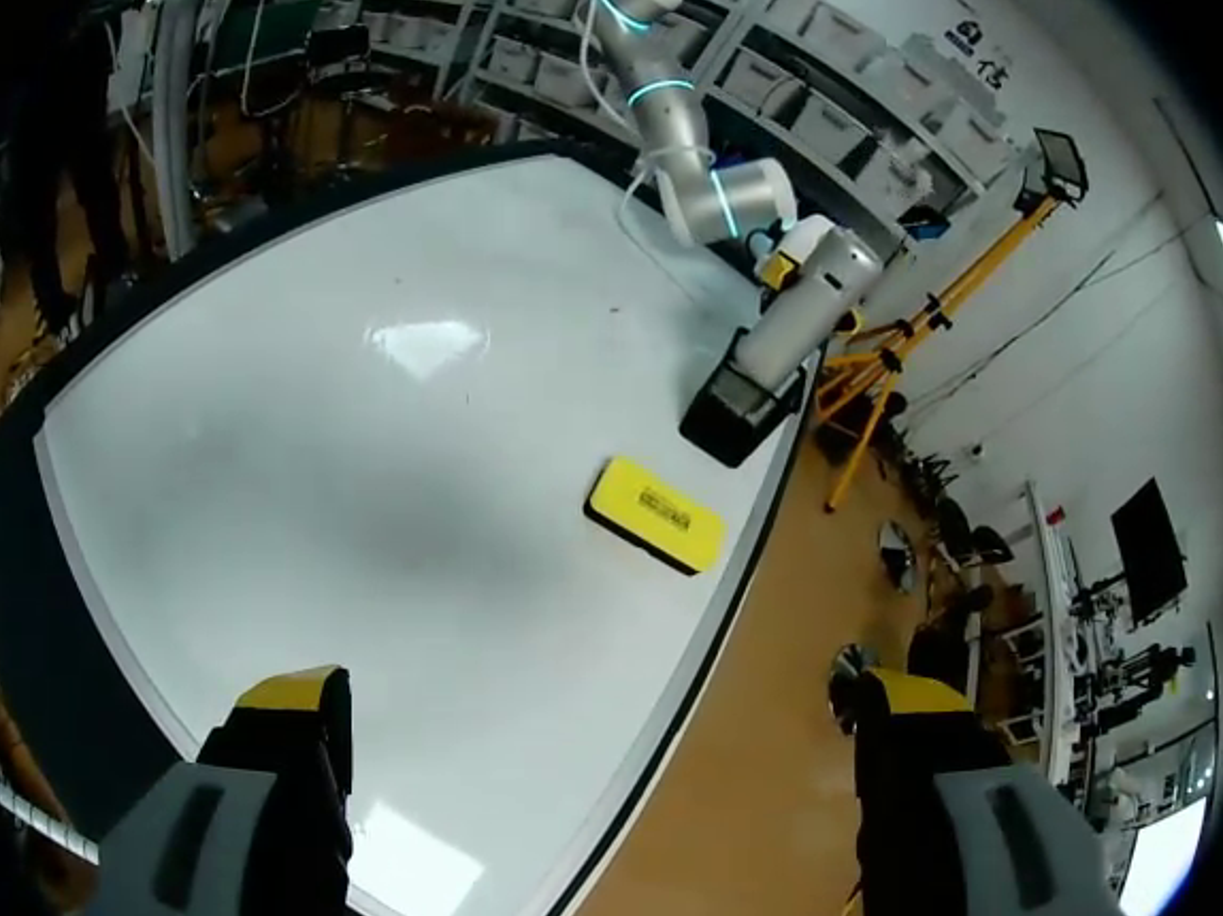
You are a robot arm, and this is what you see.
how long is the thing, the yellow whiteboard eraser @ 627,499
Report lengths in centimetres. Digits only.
11.3
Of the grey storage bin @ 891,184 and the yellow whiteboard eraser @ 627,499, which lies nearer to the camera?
yellow whiteboard eraser
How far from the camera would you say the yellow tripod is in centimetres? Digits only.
179.4
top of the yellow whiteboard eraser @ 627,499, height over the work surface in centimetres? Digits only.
2.6
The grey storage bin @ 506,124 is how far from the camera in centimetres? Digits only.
170.7
